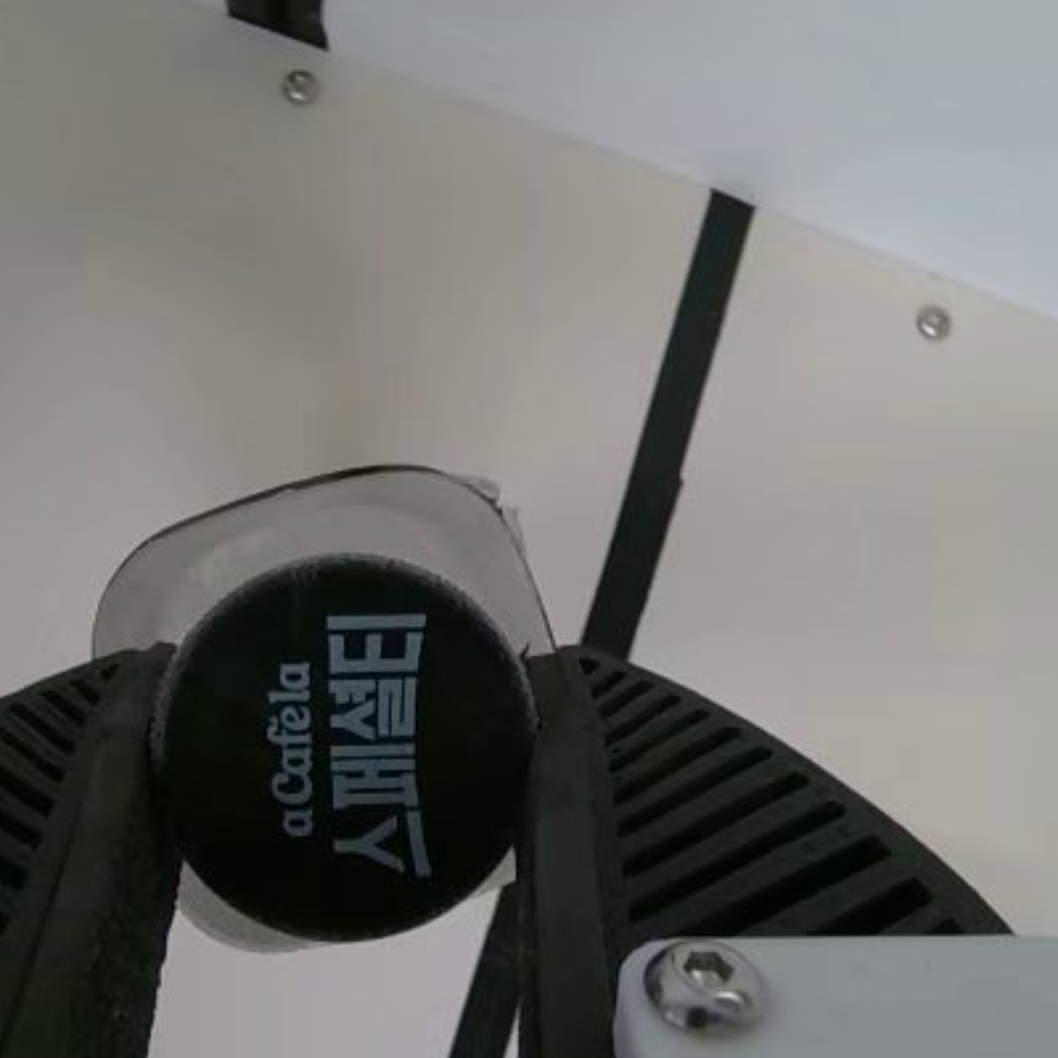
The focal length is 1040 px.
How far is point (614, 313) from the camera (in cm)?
38.4
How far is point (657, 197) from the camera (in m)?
0.39
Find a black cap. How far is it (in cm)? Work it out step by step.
Pixel: (347, 718)
Edges: (343, 556), (343, 937)
Size in the image = 937 − 556 = 381 px
Actual size ≈ 3.7 cm
Depth = focal length × actual size ÷ size in the image = 1040 × 3.7 ÷ 381 = 10.1 cm
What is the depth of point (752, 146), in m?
0.37
